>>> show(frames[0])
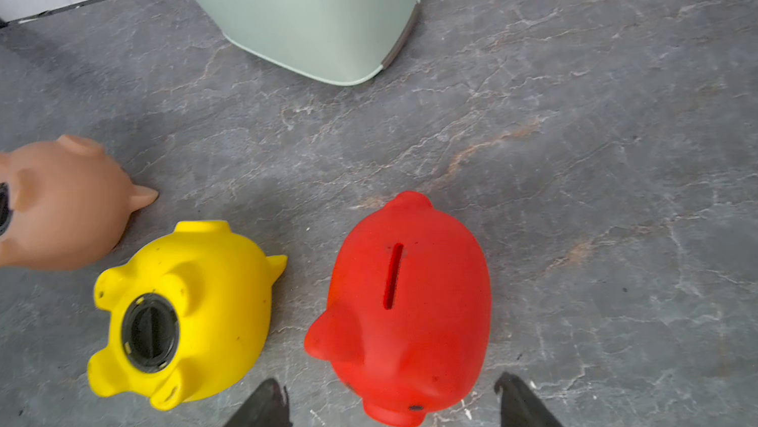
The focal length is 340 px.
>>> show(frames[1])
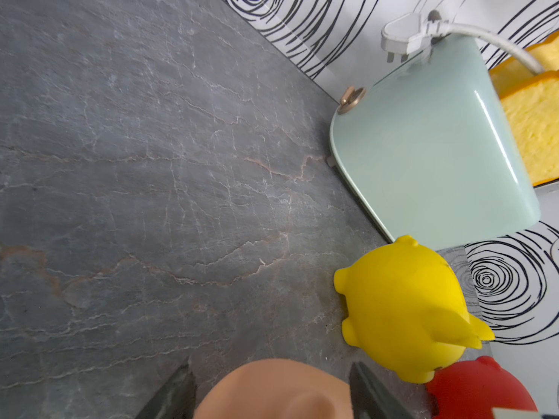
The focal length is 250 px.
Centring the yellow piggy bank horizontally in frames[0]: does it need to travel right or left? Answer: Right.
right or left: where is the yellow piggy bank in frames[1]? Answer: Right.
